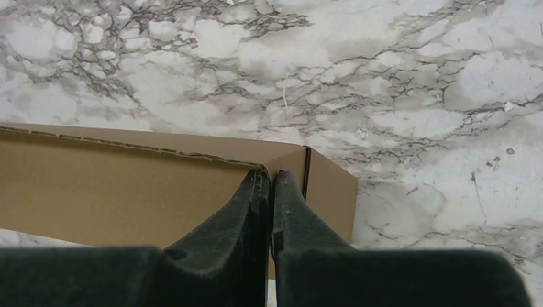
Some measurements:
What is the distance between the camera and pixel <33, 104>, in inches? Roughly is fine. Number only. 19
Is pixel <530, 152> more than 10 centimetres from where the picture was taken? yes
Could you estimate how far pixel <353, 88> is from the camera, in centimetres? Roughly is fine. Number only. 36
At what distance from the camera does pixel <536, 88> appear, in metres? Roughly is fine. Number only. 0.31
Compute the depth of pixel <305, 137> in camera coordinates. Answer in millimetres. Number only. 371
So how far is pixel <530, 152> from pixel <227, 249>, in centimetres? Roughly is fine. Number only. 32
